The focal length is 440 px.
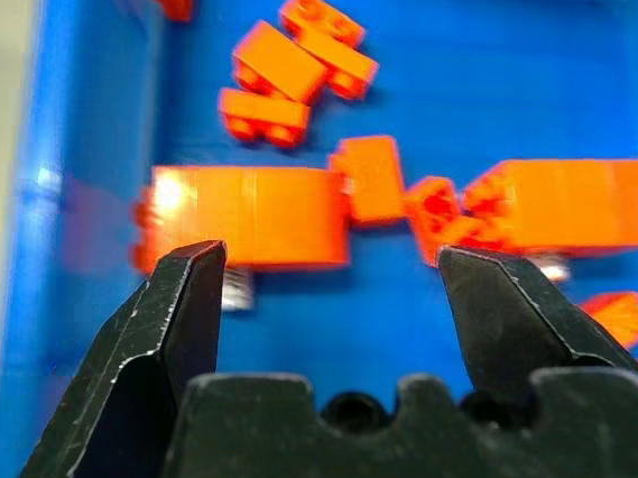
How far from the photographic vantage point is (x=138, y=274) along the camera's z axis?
0.458ft

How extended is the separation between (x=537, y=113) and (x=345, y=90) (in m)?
0.089

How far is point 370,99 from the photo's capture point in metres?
0.184

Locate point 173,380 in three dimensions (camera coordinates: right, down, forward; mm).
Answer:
(-21, 21, 63)

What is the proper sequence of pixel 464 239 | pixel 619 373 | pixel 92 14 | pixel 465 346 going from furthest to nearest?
pixel 464 239 → pixel 92 14 → pixel 465 346 → pixel 619 373

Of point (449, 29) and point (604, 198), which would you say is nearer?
point (604, 198)

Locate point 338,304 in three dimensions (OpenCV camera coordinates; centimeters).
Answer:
(0.7, 2.4, 16.1)

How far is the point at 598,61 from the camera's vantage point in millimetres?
209

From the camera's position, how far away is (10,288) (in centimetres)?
9.6

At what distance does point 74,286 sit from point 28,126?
0.041m

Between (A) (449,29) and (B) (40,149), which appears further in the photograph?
(A) (449,29)

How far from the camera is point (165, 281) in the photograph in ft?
0.238

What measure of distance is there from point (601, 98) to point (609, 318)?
0.105 m

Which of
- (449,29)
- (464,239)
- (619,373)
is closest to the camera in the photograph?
(619,373)

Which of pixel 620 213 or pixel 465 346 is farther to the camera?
pixel 620 213

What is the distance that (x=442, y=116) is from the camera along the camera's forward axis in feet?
0.619

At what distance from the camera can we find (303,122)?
0.529 ft

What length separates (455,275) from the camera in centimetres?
9.8

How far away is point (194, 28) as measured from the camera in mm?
179

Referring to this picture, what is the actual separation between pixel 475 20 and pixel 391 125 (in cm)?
7.0

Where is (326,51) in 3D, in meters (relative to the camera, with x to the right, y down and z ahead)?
(0.003, -0.072, 0.170)

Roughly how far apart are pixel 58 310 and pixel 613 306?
177 millimetres

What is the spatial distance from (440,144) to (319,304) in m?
0.084
